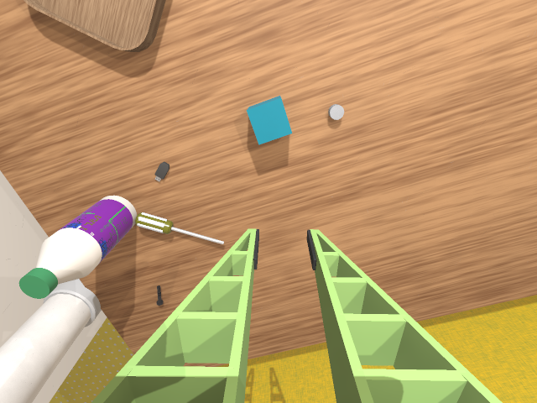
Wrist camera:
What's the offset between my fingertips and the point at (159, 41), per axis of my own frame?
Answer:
Should be 5.8 inches to the left, 4.1 inches up and 11.1 inches forward.
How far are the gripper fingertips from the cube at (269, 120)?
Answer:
9.2 inches from the fingertips.
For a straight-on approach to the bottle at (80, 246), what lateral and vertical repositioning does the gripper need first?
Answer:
Slide 8.9 inches to the left and 4.4 inches down.
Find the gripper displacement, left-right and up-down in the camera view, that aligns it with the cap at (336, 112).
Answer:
Jog 3.1 inches to the right and 0.8 inches up.
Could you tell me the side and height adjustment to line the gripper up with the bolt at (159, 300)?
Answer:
Move 8.0 inches to the left and 11.9 inches down.
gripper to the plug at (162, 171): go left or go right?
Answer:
I'm going with left.
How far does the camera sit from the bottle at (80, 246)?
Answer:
13.1 inches, roughly.
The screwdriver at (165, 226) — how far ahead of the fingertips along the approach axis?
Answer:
I'd say 9.9 inches.
